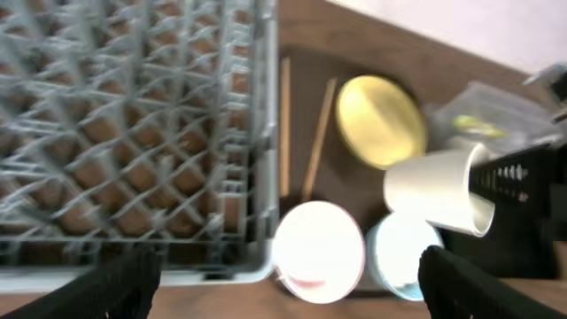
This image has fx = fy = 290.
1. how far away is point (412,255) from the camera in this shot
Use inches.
17.5 in
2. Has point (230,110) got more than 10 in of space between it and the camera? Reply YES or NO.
YES
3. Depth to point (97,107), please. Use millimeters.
349 mm
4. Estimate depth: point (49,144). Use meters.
0.314 m
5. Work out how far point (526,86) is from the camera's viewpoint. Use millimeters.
786 mm
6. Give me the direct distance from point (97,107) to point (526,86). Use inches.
39.6 in
